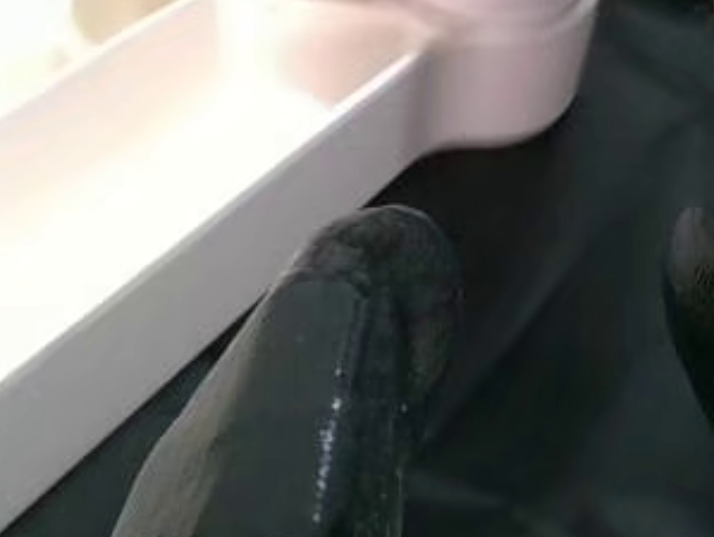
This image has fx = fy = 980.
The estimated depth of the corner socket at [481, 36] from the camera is 22.0 cm.
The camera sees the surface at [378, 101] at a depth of 21.3 cm.
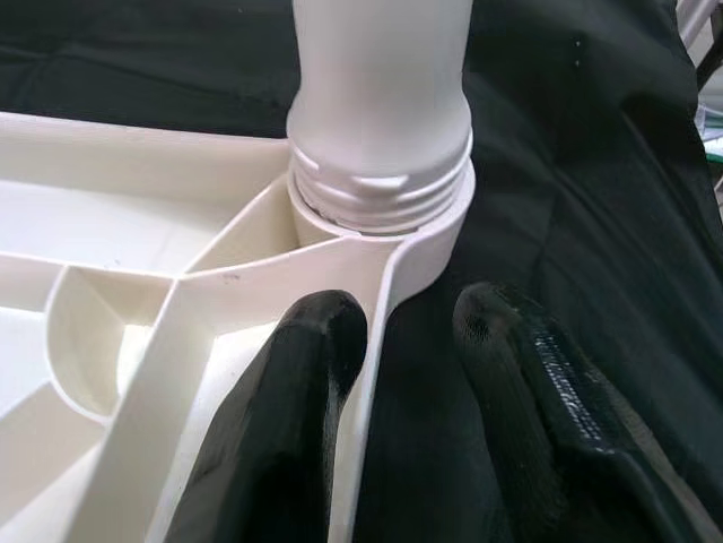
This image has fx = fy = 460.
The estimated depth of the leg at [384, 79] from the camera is 11.6 cm.
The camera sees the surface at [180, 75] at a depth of 26.0 cm.
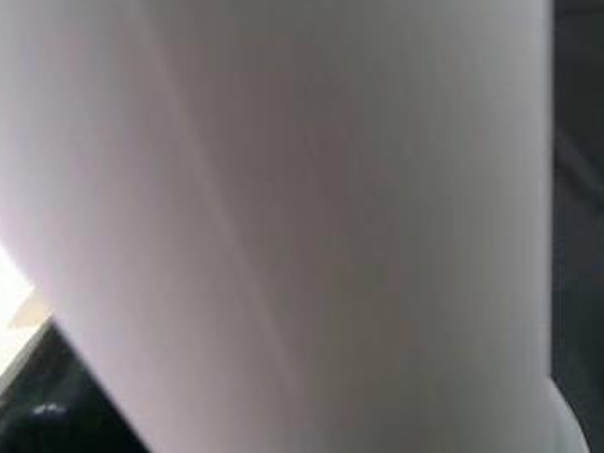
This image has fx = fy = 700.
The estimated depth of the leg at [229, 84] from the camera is 4.5 cm.
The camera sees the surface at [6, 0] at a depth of 4.4 cm.
